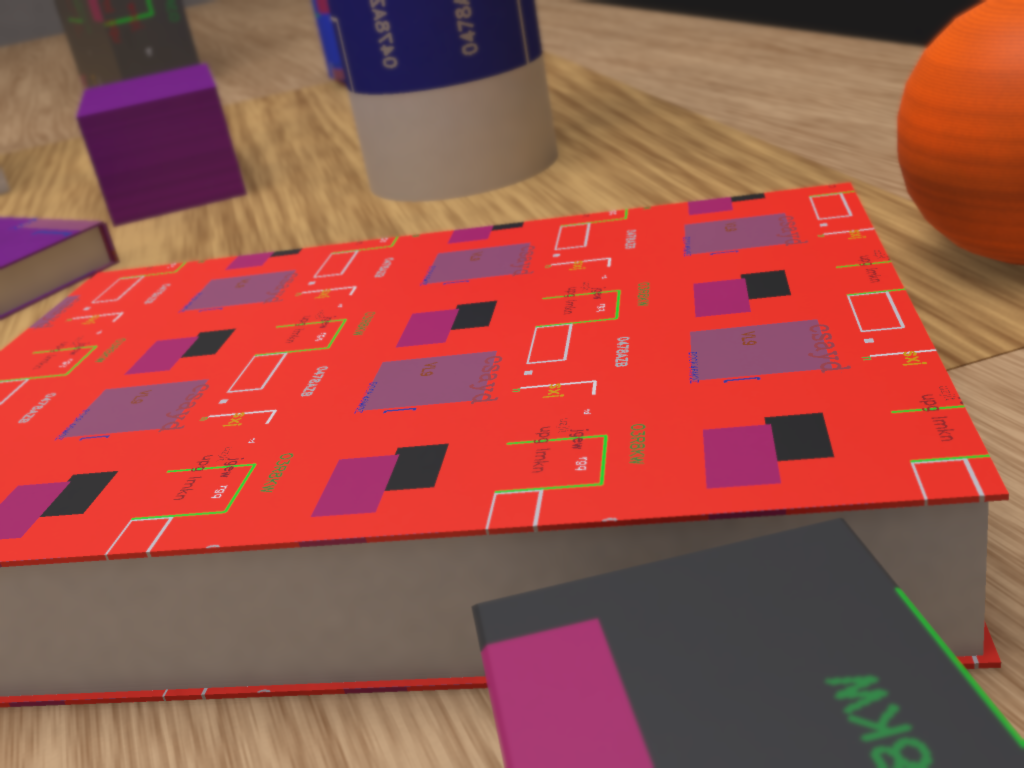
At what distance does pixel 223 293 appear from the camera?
10.14 inches

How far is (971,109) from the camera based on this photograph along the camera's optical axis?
9.28 inches

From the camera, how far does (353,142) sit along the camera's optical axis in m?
0.51

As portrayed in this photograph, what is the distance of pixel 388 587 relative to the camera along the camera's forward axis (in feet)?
0.52

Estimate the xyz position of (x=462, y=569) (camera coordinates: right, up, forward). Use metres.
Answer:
(-0.007, -0.027, 0.156)

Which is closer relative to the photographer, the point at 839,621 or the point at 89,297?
the point at 839,621

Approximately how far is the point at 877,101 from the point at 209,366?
0.31 meters

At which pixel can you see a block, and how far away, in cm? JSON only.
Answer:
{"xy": [159, 144], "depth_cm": 43.6}

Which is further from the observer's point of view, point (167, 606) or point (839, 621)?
point (167, 606)

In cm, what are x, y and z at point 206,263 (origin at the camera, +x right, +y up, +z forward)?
(-7.9, 3.1, 28.1)

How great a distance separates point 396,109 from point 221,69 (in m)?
0.46

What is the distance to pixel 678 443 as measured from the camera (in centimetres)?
16.2

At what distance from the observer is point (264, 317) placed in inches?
9.39

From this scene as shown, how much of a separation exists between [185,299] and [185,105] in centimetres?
20.4

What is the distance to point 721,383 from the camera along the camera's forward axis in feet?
0.58

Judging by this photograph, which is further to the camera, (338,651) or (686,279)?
(686,279)

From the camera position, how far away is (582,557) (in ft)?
0.50

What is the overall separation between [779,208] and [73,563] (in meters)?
0.17
